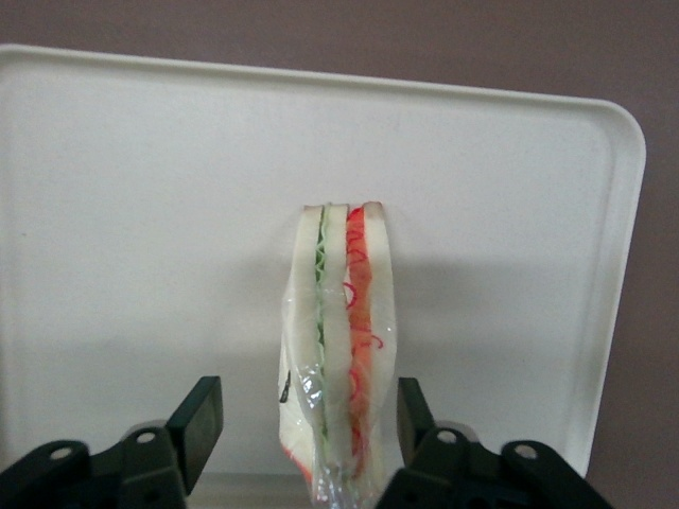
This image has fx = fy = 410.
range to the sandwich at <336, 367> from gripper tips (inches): 1
